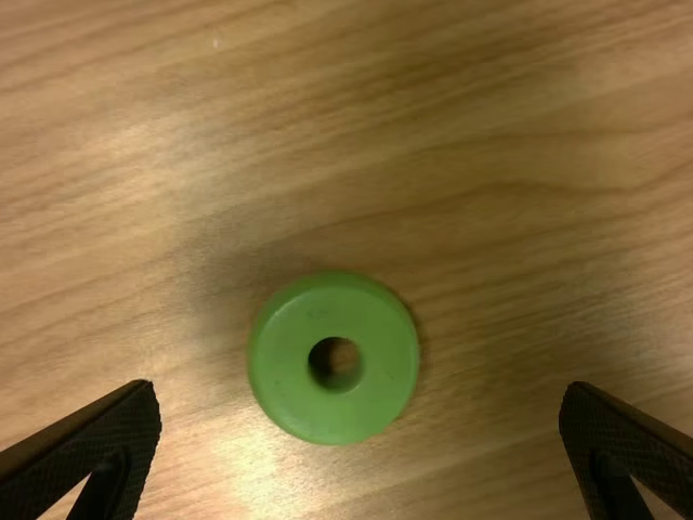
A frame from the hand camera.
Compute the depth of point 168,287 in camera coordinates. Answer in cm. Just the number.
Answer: 13.8
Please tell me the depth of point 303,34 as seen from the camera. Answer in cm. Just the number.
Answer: 13.6
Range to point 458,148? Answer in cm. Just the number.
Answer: 14.2
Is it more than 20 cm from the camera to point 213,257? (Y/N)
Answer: N
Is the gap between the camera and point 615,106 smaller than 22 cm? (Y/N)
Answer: Y
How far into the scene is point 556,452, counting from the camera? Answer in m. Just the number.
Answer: 0.150
